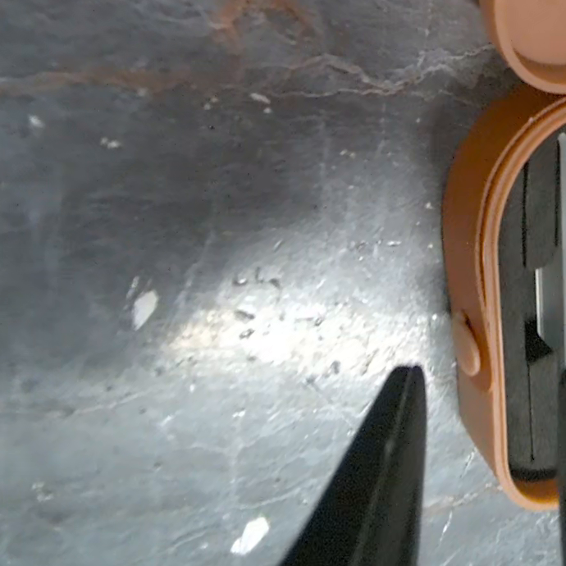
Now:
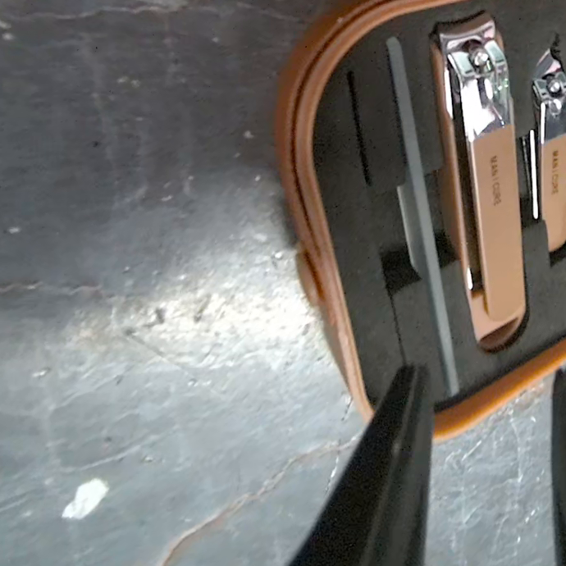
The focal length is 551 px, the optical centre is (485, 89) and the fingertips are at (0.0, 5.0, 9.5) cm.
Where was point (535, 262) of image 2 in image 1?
out of view
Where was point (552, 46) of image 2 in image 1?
out of view
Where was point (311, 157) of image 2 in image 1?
[495, 236]
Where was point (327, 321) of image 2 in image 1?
[480, 385]
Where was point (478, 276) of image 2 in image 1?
out of view
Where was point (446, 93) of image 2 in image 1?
out of view
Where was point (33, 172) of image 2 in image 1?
[264, 230]
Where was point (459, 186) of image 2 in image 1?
out of view
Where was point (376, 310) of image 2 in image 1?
[516, 378]
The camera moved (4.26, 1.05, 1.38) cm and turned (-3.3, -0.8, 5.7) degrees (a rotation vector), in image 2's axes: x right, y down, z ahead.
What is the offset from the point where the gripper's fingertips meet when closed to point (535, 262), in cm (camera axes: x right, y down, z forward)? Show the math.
In image 1: out of view, so can't triangulate
Estimated depth ~ 15.6 cm
Right of the camera ~ 1.4 cm
Down from the camera ~ 4.6 cm
Offset = (right, down, depth) - fingertips = (1.4, 4.6, 15.6) - (0.0, 5.0, 9.5) = (1.4, -0.4, 6.1) cm
If I closed now, would that point be between the fingertips? no
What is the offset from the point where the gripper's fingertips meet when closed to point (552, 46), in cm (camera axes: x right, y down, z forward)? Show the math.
In image 1: out of view, so can't triangulate
Estimated depth ~ 14.5 cm
Right of the camera = (x - centre x) * depth / focal length = (552 - 485) * 14.5 / 551 = 1.8 cm
Down from the camera = (y - centre y) * depth / focal length = (46 - 89) * 14.5 / 551 = -1.1 cm
Offset = (right, down, depth) - fingertips = (1.8, -1.1, 14.5) - (0.0, 5.0, 9.5) = (1.8, -6.1, 5.0) cm
If I closed now, would that point be between the fingertips? no
